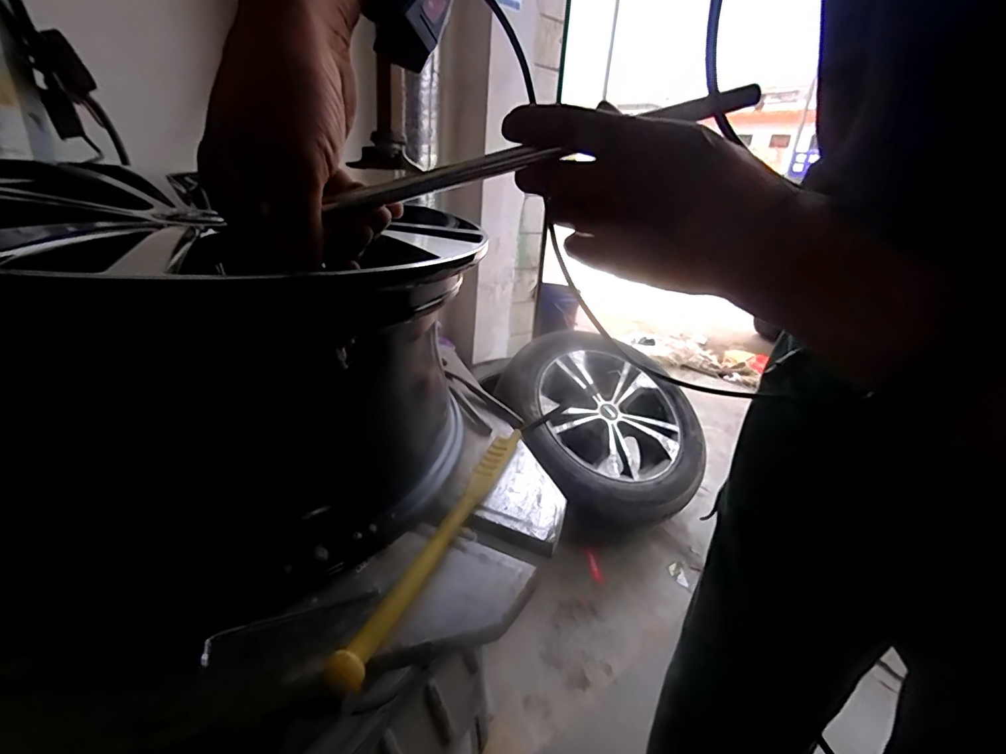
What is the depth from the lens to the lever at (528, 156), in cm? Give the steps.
Edge pixels: (324, 208), (760, 95)
Physical size across the line of sight ≈ 24.6 cm
Apparent size = √((760 − 324)² + (208 − 95)²) = 450 px
Focal length ≈ 470 px
Depth = focal length × physical size / apparent size = 470 × 24.6 / 450 = 25.7 cm
